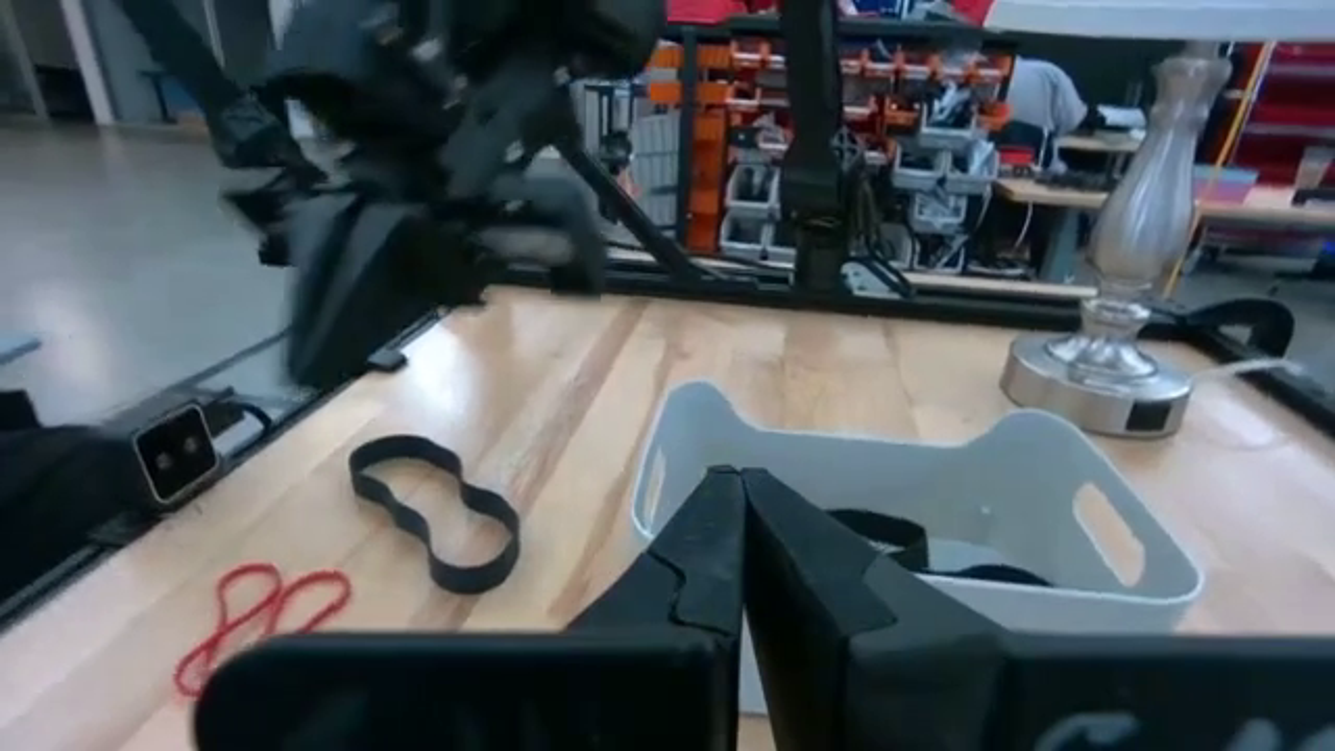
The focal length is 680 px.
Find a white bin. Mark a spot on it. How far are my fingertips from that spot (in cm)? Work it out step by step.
Where the fingertips would meet: pixel (736, 492), depth ≈ 10.9 cm
White bin: pixel (989, 489), depth ≈ 32.5 cm
Forward = object depth - fingertip depth = 32.5 - 10.9 = 21.6 cm
Right of the fingertips ≈ 14.3 cm
Down from the fingertips ≈ 3.6 cm
Distance = sqrt(forward^2 + right^2 + down^2) = sqrt(21.6^2 + 14.3^2 + 3.6^2) = 26.2 cm
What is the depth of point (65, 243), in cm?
316.6
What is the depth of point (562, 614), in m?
0.29
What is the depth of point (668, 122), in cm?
222.7
